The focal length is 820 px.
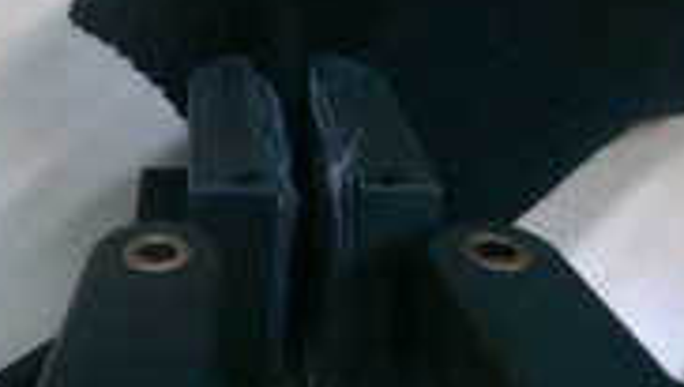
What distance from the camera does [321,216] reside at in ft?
0.284

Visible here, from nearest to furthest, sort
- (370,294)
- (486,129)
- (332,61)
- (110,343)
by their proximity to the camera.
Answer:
(110,343) → (370,294) → (332,61) → (486,129)

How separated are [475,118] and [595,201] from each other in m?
0.045

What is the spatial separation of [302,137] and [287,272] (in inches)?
0.70

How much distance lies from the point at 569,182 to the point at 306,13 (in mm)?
75

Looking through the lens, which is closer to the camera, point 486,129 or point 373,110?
point 373,110

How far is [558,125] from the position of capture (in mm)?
146

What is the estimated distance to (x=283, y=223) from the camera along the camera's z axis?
0.274 feet

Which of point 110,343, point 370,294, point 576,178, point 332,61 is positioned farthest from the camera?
point 576,178

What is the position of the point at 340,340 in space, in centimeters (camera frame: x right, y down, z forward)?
(-0.1, 1.5, 8.5)

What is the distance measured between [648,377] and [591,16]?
0.103m

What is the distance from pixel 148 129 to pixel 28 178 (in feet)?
0.077

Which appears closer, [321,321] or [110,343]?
[110,343]

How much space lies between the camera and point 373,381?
87 mm

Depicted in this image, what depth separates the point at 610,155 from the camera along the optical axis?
17.1 centimetres

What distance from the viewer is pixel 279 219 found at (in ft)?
0.266

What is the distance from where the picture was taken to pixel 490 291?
0.240 feet

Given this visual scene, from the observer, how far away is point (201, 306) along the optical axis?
6.7cm

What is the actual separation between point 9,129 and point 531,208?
0.305ft

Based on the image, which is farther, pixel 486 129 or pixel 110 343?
pixel 486 129

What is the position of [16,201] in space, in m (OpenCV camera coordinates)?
(-0.056, 0.002, 0.136)

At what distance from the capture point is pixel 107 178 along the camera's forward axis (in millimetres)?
141

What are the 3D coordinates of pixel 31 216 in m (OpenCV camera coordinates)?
(-0.053, 0.004, 0.135)
